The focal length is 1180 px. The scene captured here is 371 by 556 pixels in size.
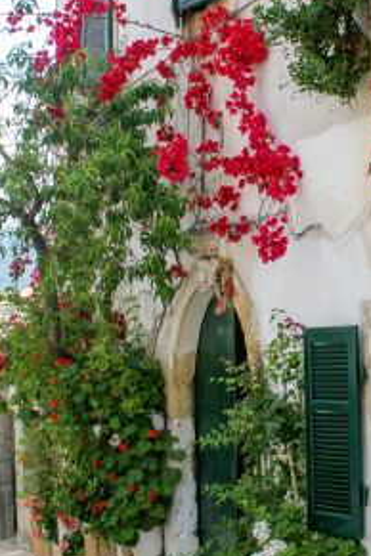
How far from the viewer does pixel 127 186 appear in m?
9.31

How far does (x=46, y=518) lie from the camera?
1262 centimetres

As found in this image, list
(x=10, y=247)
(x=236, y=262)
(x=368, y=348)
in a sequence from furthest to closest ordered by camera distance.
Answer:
(x=10, y=247) > (x=236, y=262) > (x=368, y=348)

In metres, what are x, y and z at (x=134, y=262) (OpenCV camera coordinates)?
(-0.46, -0.14, 10.79)

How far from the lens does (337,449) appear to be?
24.3ft

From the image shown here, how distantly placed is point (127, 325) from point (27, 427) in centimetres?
184

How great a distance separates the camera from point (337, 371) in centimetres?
740

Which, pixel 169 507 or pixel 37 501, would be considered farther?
pixel 37 501

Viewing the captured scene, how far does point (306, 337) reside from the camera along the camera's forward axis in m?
7.69

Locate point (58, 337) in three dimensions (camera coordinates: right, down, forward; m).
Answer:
(-1.16, 0.54, 10.90)

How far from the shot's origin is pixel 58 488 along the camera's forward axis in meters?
11.4

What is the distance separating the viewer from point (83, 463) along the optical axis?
10.5 metres

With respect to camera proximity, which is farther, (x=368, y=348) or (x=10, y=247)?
(x=10, y=247)

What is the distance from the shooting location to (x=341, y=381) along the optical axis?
7365 millimetres

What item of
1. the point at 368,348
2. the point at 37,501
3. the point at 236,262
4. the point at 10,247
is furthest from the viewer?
the point at 37,501

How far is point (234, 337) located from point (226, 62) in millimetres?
2317

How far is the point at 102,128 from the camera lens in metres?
9.95

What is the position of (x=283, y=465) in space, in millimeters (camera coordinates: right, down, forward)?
(665, 1260, 8030)

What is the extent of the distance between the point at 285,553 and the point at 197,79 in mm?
3871

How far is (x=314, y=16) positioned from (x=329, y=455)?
2.73 metres

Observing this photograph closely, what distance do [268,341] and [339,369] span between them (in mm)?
1227

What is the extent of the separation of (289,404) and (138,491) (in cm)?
264
